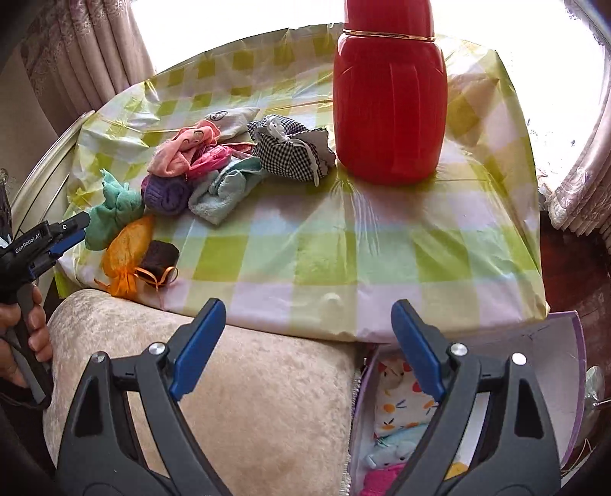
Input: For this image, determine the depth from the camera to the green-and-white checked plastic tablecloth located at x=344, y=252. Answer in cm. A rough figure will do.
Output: 22 centimeters
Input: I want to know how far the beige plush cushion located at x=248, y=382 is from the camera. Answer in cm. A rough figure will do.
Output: 13 centimeters
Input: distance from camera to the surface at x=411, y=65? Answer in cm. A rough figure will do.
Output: 14 centimeters
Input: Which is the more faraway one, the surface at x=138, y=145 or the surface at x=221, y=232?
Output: the surface at x=138, y=145
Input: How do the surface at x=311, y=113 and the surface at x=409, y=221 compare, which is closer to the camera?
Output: the surface at x=409, y=221
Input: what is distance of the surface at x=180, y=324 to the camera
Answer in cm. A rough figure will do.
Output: 17 centimeters
